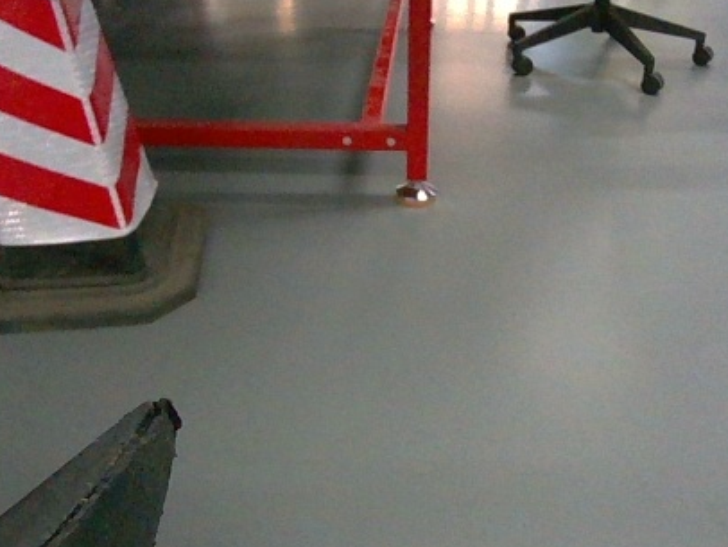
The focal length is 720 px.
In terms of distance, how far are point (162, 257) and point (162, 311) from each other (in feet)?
0.391

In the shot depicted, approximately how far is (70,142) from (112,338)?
287 millimetres

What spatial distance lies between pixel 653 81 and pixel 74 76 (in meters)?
1.516

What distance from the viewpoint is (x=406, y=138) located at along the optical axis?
1.326m

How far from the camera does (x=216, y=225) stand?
1336 millimetres

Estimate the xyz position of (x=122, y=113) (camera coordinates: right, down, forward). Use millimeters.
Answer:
(-377, -250, 1130)

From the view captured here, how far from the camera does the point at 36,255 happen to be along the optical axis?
3.596ft

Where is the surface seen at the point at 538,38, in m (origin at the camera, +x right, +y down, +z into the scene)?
(0.508, -0.683, 2.046)

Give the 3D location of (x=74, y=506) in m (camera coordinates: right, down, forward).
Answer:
(-0.031, 0.025, 0.079)

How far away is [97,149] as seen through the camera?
3.417ft

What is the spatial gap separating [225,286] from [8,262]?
322mm

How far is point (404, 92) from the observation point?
195.1 centimetres

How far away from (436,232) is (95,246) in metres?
0.576

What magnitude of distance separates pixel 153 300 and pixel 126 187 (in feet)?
0.587

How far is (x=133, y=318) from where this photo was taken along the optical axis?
1.083 meters

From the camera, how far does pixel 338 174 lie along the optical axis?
1511 millimetres

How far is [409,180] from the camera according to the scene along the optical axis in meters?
1.385

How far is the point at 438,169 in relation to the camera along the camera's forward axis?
60.30 inches
